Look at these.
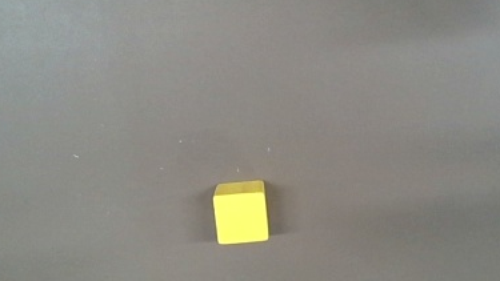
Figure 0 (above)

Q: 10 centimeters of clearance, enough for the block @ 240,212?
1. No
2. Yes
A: 2
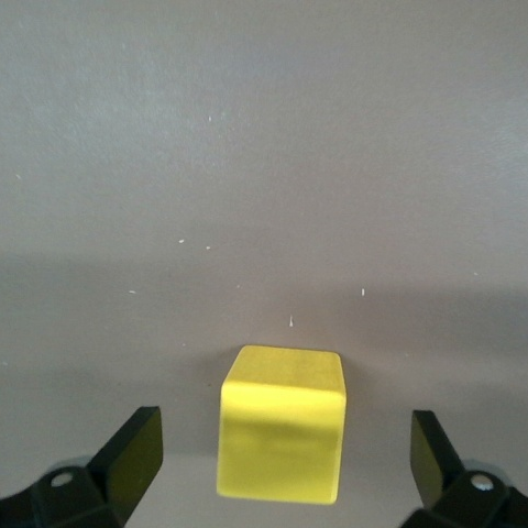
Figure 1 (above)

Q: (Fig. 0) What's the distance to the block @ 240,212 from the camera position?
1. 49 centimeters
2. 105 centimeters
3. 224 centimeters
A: 1
